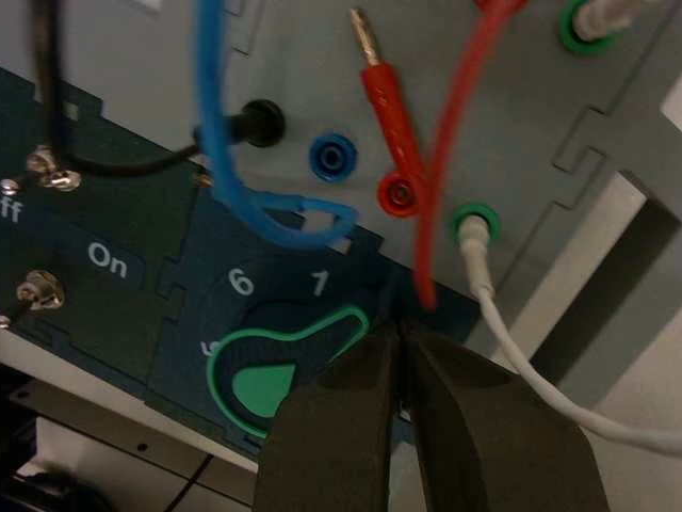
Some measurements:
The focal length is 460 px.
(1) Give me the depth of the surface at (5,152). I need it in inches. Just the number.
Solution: 6.6
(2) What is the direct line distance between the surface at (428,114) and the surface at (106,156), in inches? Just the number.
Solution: 4.3
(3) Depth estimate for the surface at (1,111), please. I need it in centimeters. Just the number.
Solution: 16.2
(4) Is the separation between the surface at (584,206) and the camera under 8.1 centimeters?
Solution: No
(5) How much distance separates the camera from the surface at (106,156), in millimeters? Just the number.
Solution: 156
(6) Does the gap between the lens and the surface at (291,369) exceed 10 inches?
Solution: No
